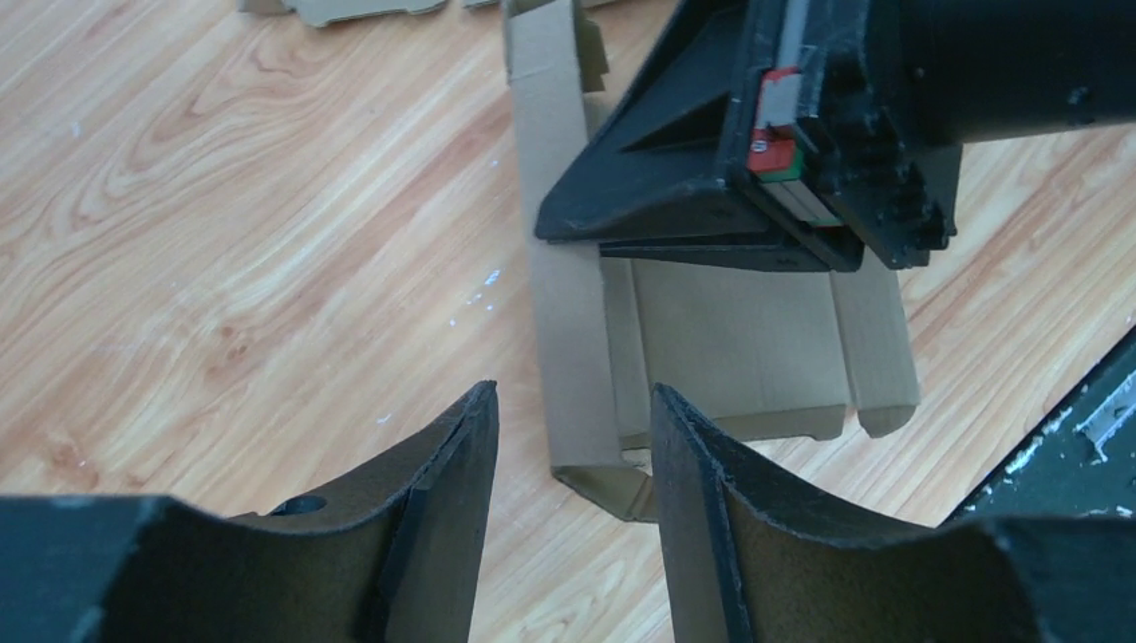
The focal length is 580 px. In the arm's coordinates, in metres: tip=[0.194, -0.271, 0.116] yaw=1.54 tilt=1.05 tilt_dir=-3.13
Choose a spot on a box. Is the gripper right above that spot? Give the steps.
Box: at (778, 347)
Spot straight below the gripper: (576, 396)
Offset right in the image ≈ 0.082 m
Offset up in the image ≈ 0.025 m
Image right, in the arm's axes = (cos(yaw), sin(yaw)) = (cos(1.54), sin(1.54)) = (0.031, 1.000)
Image up, in the arm's axes = (-sin(yaw), cos(yaw)) = (-1.000, 0.031)
Move = offset right * image right + offset up * image up = 0.082 * (0.031, 1.000) + 0.025 * (-1.000, 0.031) = (-0.022, 0.083) m
New position = tip + move = (0.194, -0.271) + (-0.022, 0.083) = (0.172, -0.188) m
Length of the move = sqrt((-0.022)^2 + 0.083^2) = 0.086 m
Lined up (within 0.02 m)? 0.086 >= 0.02, so no
